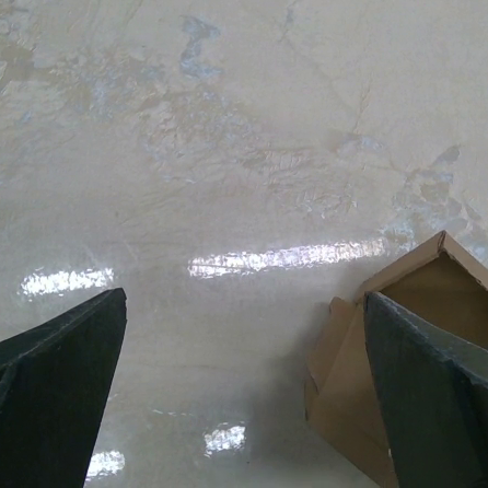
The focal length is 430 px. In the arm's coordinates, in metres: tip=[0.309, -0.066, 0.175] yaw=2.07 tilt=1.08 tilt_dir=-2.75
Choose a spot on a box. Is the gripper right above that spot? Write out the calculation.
Box: at (438, 280)
Going straight down, the gripper lands at: (206, 314)
Gap right in the image ≈ 0.149 m
Gap up in the image ≈ 0.021 m
Image right, in the arm's axes = (cos(yaw), sin(yaw)) = (cos(2.07), sin(2.07)) = (-0.479, 0.878)
Image up, in the arm's axes = (-sin(yaw), cos(yaw)) = (-0.878, -0.479)
Move = gap right × image right + gap up × image up = 0.149 × (-0.479, 0.878) + 0.021 × (-0.878, -0.479) = (-0.090, 0.121) m
Goal = tip + move = (0.309, -0.066) + (-0.090, 0.121) = (0.219, 0.055) m
Distance to move = √((-0.090)² + 0.121²) = 0.151 m
Lined up (within 0.02 m)? 0.151 ≥ 0.02, so no
